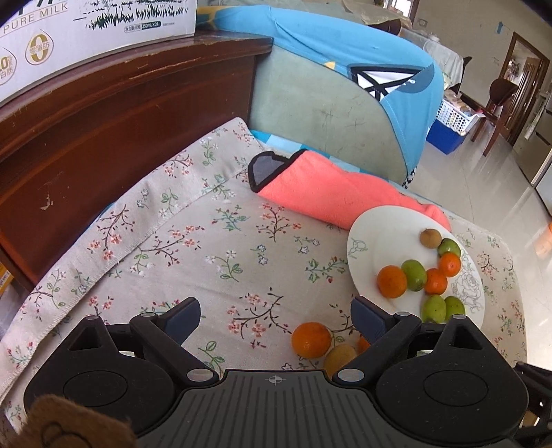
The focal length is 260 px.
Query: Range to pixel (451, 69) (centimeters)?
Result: Close to 149.2 centimeters.
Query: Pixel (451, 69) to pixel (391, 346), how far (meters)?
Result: Best guess: 2.554 meters.
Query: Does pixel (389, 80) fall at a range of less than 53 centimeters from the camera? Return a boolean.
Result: true
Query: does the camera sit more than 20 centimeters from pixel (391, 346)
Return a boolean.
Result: false
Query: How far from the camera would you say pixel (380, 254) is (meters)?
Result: Around 0.275 meters.
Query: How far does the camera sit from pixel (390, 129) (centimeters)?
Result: Roughly 36.0 centimeters.
